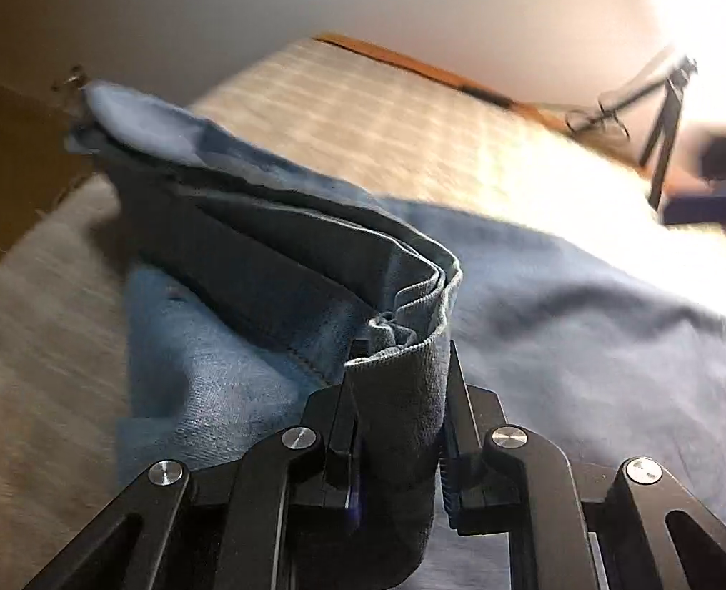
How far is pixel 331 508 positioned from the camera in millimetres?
68

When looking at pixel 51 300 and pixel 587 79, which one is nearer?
pixel 51 300

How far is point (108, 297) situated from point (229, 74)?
55.7cm

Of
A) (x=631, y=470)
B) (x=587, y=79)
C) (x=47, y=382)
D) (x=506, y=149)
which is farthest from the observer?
(x=587, y=79)

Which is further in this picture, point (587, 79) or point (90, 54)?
point (90, 54)

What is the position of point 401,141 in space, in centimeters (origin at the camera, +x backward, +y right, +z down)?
(-31.1, 2.8, -11.4)

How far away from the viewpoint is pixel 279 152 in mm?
258

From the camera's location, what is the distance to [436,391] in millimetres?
85

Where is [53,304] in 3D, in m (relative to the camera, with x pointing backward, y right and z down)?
(-0.147, -0.127, 0.008)

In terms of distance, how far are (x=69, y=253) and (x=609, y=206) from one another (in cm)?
41.1

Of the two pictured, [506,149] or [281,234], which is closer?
[281,234]

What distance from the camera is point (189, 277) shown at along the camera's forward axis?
0.570ft

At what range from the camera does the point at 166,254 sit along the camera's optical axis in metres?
0.175

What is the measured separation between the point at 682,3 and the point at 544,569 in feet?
1.932

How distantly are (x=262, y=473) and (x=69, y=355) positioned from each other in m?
0.113

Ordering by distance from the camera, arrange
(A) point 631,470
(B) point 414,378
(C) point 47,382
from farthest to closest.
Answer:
(C) point 47,382
(B) point 414,378
(A) point 631,470

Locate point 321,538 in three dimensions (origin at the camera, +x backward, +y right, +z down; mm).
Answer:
(-72, -8, 45)

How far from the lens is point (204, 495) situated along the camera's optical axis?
0.232 feet

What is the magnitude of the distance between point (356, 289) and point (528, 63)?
1.679ft

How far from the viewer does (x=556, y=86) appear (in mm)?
512

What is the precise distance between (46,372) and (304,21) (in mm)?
566

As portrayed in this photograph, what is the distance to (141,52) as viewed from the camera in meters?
0.585

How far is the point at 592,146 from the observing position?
19.23 inches
